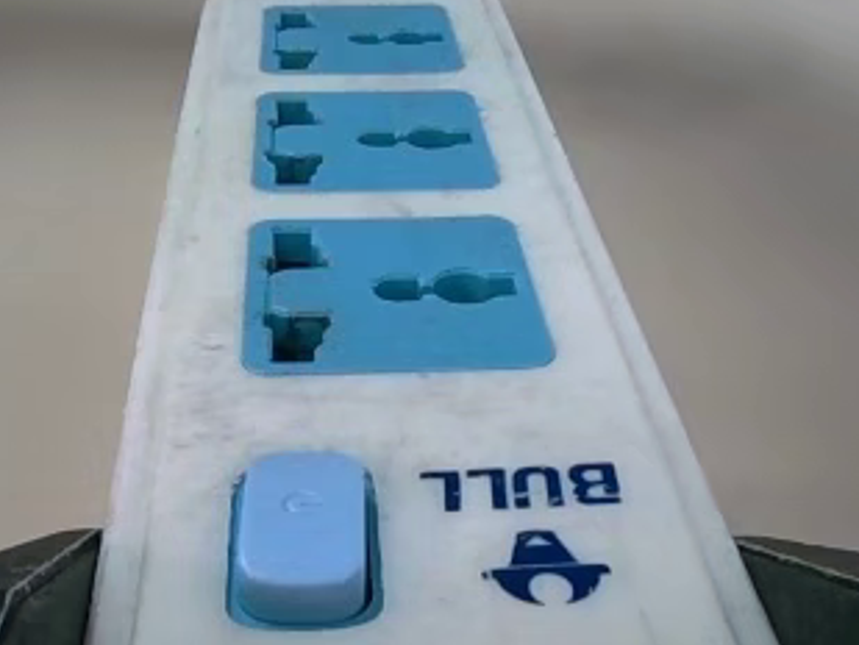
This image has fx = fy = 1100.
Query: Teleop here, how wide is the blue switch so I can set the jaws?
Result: 1.2 cm
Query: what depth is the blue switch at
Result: 8.6 cm
